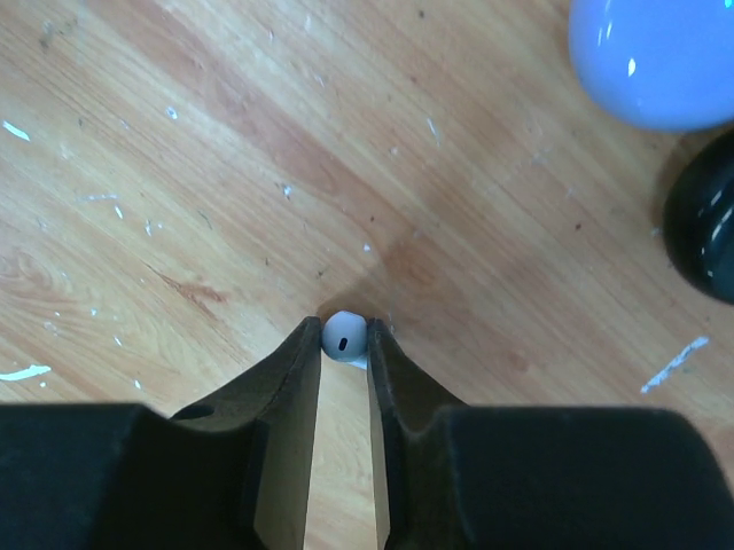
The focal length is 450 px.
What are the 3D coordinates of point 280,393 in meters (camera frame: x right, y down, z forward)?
(-0.016, 0.024, 0.087)

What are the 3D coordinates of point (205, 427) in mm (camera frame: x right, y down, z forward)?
(-22, 22, 63)

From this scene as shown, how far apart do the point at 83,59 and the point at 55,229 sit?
0.195ft

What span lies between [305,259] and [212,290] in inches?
1.44

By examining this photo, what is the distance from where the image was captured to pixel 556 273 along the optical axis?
0.133m

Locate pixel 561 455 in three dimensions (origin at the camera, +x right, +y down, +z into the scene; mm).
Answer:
(14, 13, 32)

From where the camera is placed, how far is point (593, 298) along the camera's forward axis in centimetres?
13.5

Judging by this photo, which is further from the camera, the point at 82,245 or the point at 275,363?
the point at 82,245

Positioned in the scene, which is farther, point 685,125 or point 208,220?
point 208,220

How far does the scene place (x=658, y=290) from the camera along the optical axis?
0.131 m

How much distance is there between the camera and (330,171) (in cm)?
12.9

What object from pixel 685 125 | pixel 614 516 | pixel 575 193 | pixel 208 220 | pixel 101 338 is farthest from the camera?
pixel 101 338

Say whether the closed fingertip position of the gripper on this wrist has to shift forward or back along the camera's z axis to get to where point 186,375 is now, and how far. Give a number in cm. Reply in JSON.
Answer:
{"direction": "forward", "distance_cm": 2.4}

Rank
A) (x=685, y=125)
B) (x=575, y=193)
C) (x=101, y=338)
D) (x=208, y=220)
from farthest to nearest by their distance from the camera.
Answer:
(x=101, y=338) → (x=208, y=220) → (x=575, y=193) → (x=685, y=125)

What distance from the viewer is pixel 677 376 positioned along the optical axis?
143 mm

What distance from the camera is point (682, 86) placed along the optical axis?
9.0 cm

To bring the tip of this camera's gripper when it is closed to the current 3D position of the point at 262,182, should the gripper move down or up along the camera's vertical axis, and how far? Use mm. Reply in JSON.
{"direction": "up", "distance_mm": 46}

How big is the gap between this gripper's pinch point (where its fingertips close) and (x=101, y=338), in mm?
98

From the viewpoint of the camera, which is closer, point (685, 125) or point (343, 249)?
point (685, 125)

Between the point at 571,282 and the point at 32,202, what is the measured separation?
0.177 meters

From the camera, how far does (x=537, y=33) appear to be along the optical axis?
107 millimetres

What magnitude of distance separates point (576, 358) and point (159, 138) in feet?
0.484

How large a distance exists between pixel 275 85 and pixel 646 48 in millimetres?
87

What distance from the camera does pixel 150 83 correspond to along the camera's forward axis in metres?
0.126

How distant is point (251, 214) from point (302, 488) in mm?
81

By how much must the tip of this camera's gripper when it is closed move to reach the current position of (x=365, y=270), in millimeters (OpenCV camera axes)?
(7, -20, -7)

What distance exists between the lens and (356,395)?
16.5 centimetres
